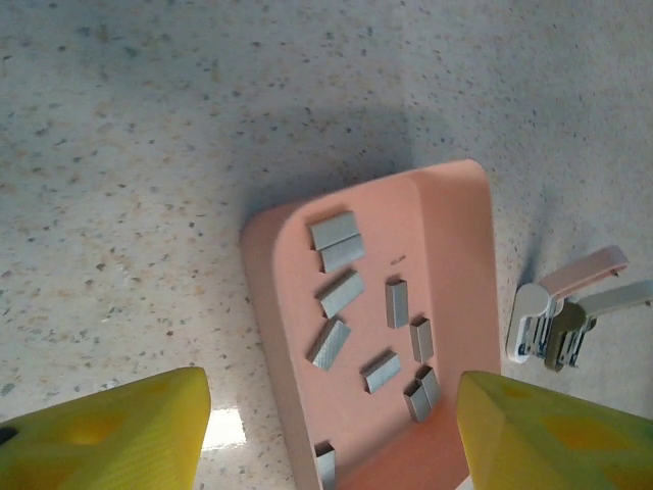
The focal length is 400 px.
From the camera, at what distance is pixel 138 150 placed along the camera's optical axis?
0.482 ft

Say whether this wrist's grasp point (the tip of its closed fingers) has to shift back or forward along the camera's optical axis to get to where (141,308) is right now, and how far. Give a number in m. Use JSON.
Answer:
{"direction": "forward", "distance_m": 0.061}

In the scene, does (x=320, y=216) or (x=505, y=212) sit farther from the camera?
(x=505, y=212)

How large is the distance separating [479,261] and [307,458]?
13.8cm

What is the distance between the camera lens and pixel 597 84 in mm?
358

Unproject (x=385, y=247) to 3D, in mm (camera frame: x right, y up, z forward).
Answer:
(33, -2, 227)

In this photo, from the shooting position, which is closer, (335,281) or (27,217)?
(27,217)

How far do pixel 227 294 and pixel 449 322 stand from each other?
144mm

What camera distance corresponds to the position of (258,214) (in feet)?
0.570

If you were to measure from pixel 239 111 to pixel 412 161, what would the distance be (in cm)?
10.9

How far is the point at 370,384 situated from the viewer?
0.750ft

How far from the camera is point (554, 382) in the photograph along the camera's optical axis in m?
0.384

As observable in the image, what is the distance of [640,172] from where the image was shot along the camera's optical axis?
0.447 metres

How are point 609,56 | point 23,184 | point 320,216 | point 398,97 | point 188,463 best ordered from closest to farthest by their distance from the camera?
point 188,463 < point 23,184 < point 320,216 < point 398,97 < point 609,56

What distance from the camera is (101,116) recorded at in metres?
0.139

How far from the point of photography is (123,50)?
14.1 cm

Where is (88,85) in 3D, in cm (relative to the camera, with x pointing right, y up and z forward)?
(-8.2, 5.5, 13.6)

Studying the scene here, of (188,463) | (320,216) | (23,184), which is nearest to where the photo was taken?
(188,463)

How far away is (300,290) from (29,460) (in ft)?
0.467

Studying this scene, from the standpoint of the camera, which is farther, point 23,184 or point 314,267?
point 314,267

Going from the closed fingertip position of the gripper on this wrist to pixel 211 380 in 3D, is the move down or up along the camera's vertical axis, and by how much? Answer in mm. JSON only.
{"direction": "down", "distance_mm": 26}

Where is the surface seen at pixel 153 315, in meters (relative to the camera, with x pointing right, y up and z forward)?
(-0.068, -0.028, 0.157)

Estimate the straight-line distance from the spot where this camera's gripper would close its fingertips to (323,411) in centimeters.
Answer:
13.5

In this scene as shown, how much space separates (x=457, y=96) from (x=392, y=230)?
0.320 feet

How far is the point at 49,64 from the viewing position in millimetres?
129

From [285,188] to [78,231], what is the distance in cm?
8.6

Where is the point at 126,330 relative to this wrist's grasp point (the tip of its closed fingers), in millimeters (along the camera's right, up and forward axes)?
(-78, 1, 58)
